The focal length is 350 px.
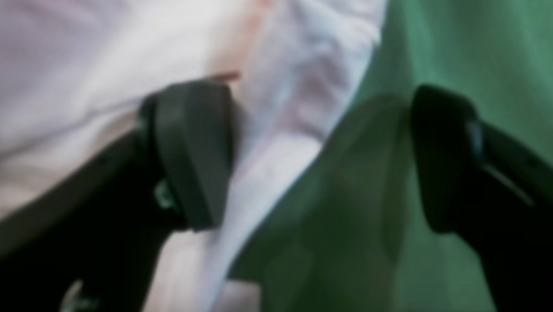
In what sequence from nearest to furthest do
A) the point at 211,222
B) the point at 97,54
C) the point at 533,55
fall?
1. the point at 211,222
2. the point at 533,55
3. the point at 97,54

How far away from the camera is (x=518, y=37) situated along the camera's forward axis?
0.358 feet

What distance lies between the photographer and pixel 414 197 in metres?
0.121

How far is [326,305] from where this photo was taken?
128 mm

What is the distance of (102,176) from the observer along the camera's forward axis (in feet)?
0.245

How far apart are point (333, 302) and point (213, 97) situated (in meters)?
0.085

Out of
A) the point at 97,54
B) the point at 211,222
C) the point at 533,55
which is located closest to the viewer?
the point at 211,222

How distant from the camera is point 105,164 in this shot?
0.078 metres

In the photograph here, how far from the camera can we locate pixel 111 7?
13.0 centimetres

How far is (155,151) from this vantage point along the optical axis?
77mm

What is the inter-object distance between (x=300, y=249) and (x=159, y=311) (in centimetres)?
4.8

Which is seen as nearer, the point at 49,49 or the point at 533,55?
the point at 533,55

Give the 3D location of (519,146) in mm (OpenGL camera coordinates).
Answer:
(52, 2, -69)

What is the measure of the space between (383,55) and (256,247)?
0.082 m

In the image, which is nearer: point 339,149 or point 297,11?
point 297,11

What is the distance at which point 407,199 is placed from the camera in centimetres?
12.1

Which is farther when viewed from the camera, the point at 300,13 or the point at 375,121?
the point at 375,121

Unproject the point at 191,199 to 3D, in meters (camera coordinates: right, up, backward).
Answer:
(-0.018, -0.009, -0.081)

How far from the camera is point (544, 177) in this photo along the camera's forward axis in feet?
0.200

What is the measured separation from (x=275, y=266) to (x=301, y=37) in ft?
0.264

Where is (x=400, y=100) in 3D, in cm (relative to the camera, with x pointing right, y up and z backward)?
(4.4, 2.0, -11.9)

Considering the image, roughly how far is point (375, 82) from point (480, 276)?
0.257 feet

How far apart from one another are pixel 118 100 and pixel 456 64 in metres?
0.116
